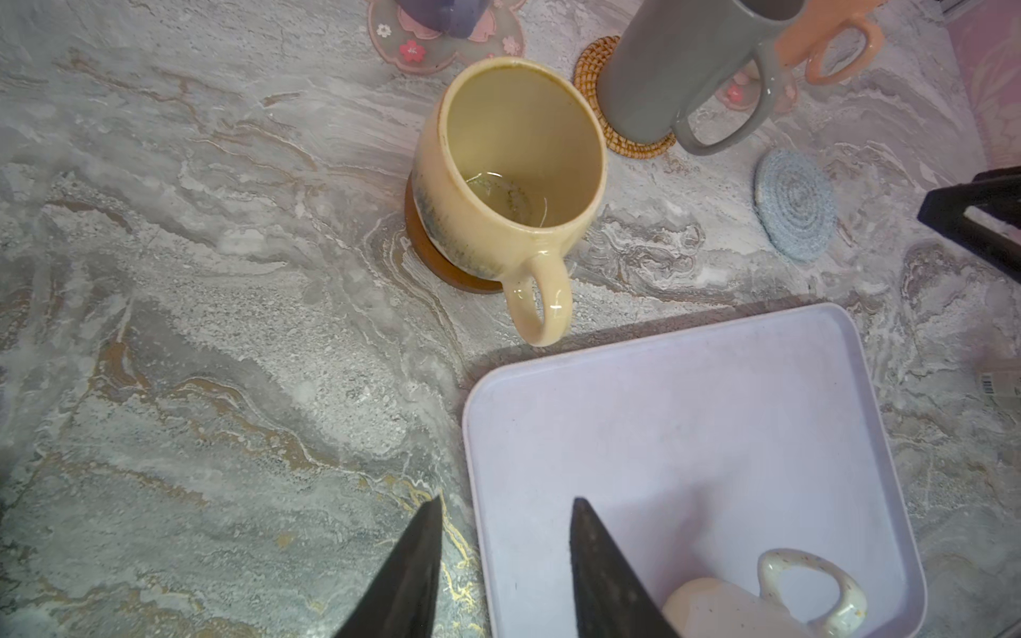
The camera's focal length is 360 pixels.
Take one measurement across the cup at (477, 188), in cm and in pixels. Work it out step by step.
Actual size ≈ 9.2 cm
Edge pixels: (412, 172), (593, 219)
Apparent size = √((593 - 412)² + (219 - 172)²) = 187 px
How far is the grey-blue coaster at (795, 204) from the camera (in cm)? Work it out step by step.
Actual size ≈ 10.7 cm
Edge pixels: (770, 151), (821, 253)
Apparent size = √((821 - 770)² + (253 - 151)²) = 114 px
Depth = focal length × actual size / apparent size = 360 × 10.7 / 114 = 33.8 cm
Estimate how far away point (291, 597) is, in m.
0.196
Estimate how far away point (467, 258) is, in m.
0.189
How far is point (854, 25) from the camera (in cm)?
29.2
